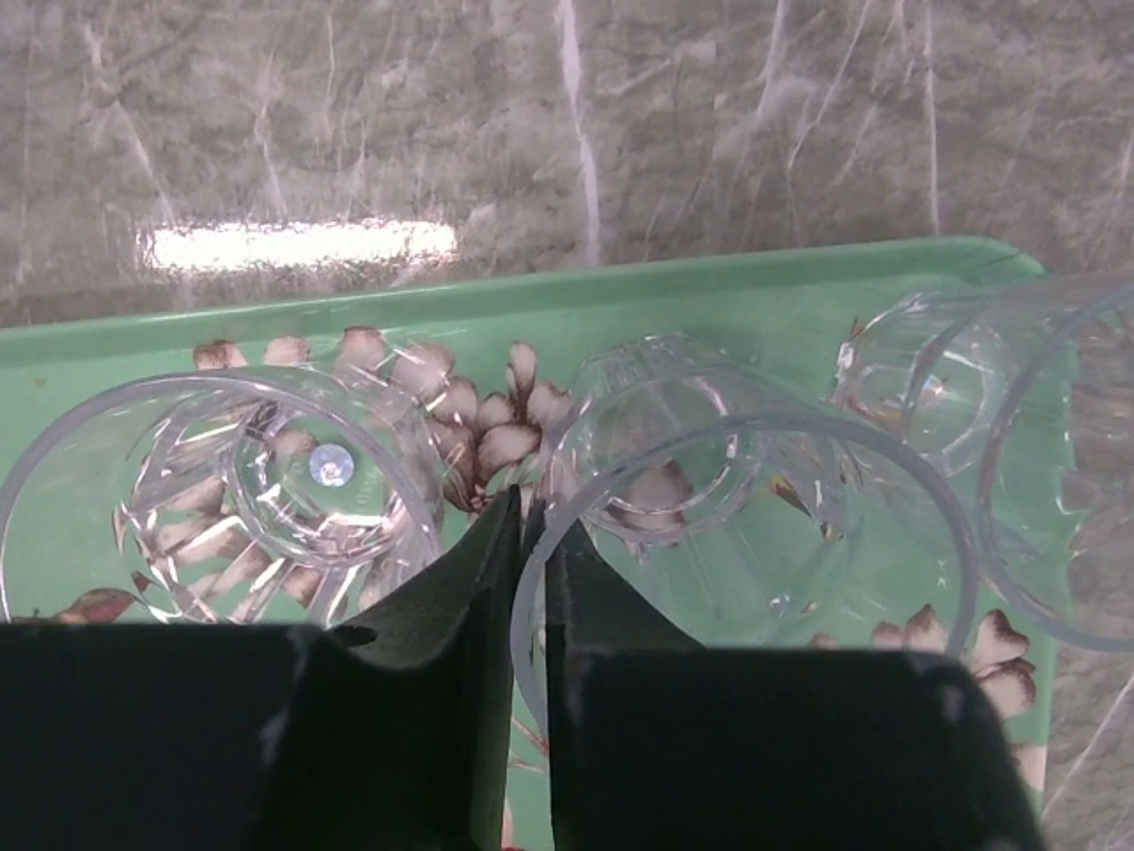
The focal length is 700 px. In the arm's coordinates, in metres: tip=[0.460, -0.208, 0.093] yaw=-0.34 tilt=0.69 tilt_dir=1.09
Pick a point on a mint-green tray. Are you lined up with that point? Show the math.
Mint-green tray: pixel (782, 309)
Going straight down, the gripper lands at: (521, 441)
Offset right in the image ≈ 0.081 m
Offset up in the image ≈ 0.043 m
Image right, in the arm's axes = (cos(yaw), sin(yaw)) = (cos(-0.34), sin(-0.34)) = (0.943, -0.333)
Image up, in the arm's axes = (-sin(yaw), cos(yaw)) = (0.333, 0.943)
Move = offset right × image right + offset up × image up = 0.081 × (0.943, -0.333) + 0.043 × (0.333, 0.943) = (0.091, 0.014) m
New position = tip + move = (0.460, -0.208) + (0.091, 0.014) = (0.551, -0.194) m
Distance to move = √(0.091² + 0.014²) = 0.092 m
Lined up (within 0.02 m)? 0.092 ≥ 0.02, so no
